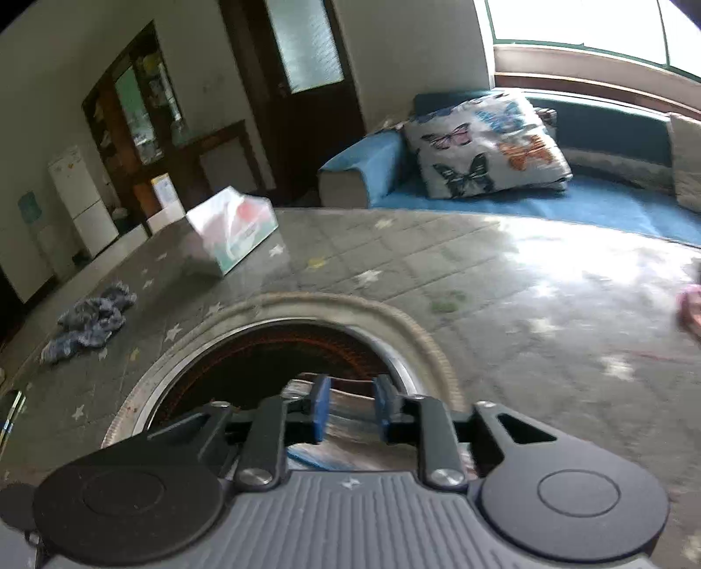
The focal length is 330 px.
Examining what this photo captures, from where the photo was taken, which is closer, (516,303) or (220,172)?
(516,303)

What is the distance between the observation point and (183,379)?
28.6 centimetres

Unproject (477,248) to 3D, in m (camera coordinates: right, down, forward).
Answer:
(0.139, -0.061, 0.334)

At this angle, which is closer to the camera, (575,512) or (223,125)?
(575,512)

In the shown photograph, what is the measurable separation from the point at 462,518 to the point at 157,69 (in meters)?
3.69

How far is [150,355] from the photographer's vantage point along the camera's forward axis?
0.32 meters

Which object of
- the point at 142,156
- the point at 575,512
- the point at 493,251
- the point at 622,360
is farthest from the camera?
the point at 142,156

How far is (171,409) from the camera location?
0.26m

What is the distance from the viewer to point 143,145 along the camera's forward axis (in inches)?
133.54

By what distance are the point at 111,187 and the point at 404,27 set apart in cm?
426.8

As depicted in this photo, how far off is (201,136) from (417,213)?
238.4 centimetres

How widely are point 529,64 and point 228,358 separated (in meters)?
2.34

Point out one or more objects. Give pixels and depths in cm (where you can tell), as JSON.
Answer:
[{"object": "towel", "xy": [350, 396]}, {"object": "tissue box", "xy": [231, 228], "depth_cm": 40.9}, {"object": "crumpled blue cloth", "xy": [89, 321], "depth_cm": 38.5}]

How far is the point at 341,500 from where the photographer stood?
2.03 inches

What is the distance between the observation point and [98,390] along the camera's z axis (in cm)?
29.3

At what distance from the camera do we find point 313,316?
315 millimetres

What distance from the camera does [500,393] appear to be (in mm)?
201

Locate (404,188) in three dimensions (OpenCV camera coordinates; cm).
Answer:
(22.4, -48.5, 129.7)
